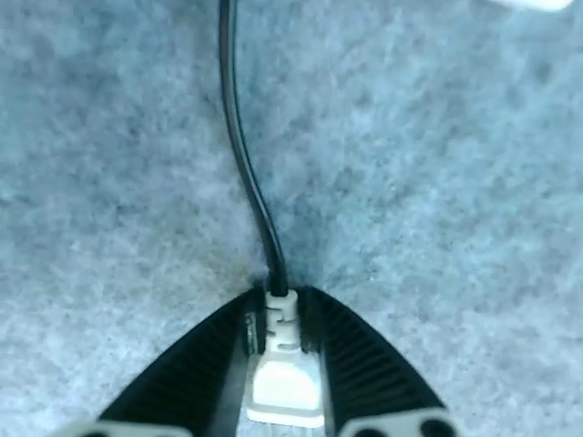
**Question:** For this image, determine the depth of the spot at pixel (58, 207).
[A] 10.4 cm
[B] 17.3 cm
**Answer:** A

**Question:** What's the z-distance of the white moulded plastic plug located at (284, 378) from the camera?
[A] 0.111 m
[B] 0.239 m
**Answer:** A

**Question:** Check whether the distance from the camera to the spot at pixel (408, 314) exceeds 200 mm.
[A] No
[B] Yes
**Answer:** A

